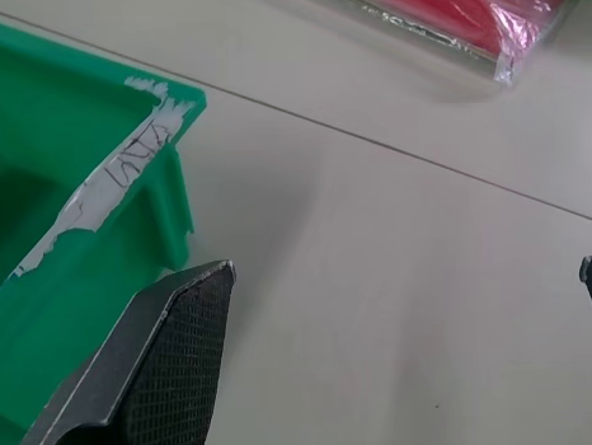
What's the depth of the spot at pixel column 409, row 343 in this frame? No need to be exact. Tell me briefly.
About 0.20 meters.
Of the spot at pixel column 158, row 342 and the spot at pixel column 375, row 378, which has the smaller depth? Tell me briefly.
The spot at pixel column 158, row 342 sits closer.
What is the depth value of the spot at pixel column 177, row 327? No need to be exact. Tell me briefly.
0.07 meters from the camera.
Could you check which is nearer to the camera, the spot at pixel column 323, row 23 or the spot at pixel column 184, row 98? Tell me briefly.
The spot at pixel column 184, row 98.
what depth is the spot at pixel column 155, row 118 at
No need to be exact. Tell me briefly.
It's about 0.16 meters away.
